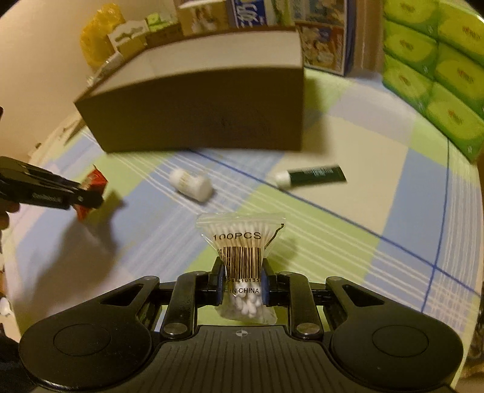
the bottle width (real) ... 2.7 cm
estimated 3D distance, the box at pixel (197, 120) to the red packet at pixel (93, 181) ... 15.0 cm
